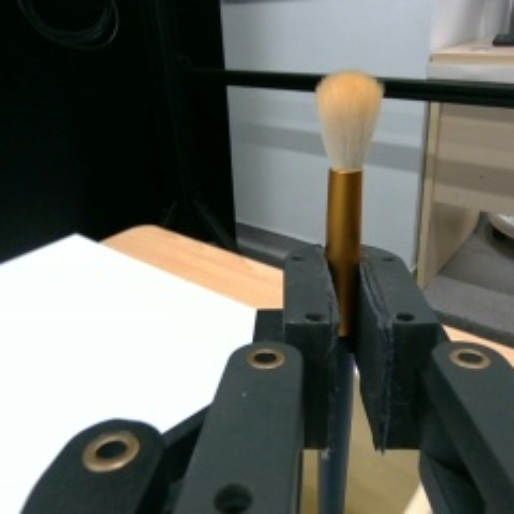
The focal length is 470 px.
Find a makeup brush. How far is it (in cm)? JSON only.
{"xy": [348, 91], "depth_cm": 9.3}
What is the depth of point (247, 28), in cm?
149.5
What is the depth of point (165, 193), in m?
1.619
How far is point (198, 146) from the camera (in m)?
1.520
